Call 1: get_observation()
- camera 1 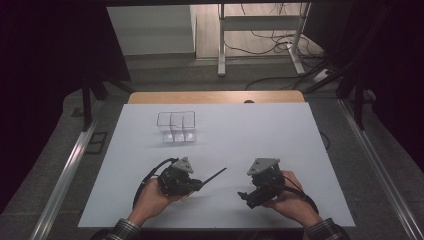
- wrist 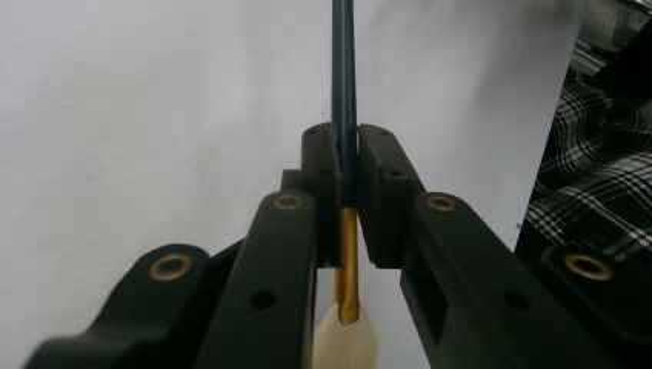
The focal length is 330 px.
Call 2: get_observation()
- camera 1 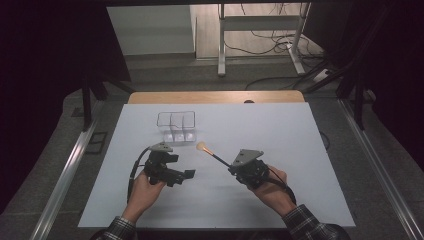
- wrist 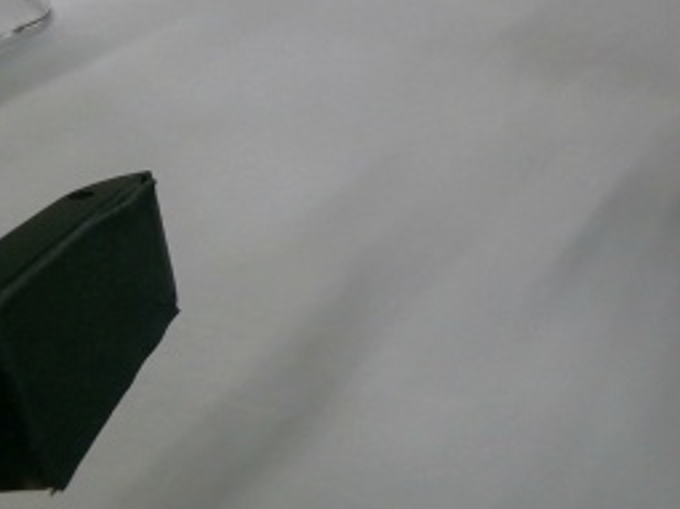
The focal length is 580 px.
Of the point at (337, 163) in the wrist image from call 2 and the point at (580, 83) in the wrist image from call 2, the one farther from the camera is the point at (580, 83) in the wrist image from call 2.
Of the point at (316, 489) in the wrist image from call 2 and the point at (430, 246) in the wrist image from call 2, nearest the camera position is the point at (316, 489) in the wrist image from call 2.
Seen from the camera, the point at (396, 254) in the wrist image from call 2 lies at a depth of 0.196 m.
